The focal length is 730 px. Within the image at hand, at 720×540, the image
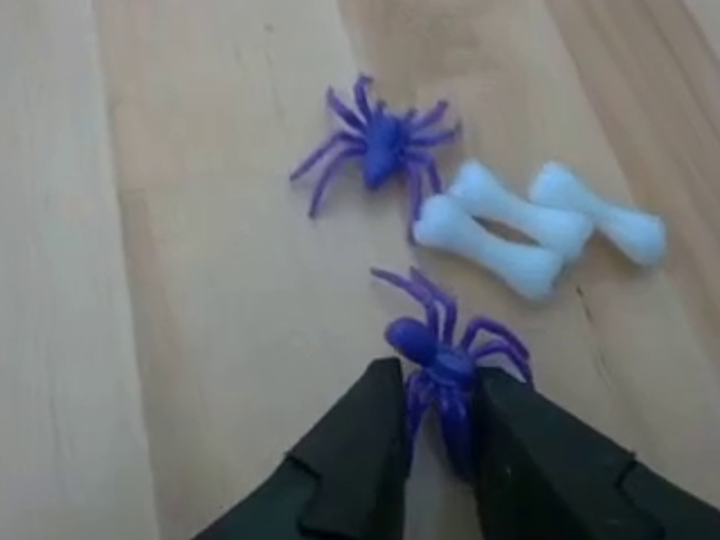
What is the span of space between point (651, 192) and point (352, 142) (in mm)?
55

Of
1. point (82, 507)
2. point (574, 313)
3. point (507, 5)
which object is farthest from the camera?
point (507, 5)

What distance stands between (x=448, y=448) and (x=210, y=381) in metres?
0.036

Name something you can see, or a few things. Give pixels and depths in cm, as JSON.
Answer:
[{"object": "purple spider", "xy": [446, 354], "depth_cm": 10.9}]

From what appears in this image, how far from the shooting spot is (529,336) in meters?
0.116

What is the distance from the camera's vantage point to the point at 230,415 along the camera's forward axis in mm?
105

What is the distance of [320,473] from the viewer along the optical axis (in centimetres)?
7.2

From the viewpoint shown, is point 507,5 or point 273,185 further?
point 507,5

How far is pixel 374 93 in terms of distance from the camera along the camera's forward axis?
0.432ft

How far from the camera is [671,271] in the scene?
124 mm

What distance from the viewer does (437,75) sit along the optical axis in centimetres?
13.5

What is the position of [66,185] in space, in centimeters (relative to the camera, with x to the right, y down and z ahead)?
(-4.7, -1.3, 11.6)

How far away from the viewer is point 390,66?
0.135 m

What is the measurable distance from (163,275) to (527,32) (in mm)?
85

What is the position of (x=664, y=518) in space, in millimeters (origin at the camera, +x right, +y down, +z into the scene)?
(26, 22, 63)

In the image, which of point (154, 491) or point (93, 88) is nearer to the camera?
point (154, 491)

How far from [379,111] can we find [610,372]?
0.059m

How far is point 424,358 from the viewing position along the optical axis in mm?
109
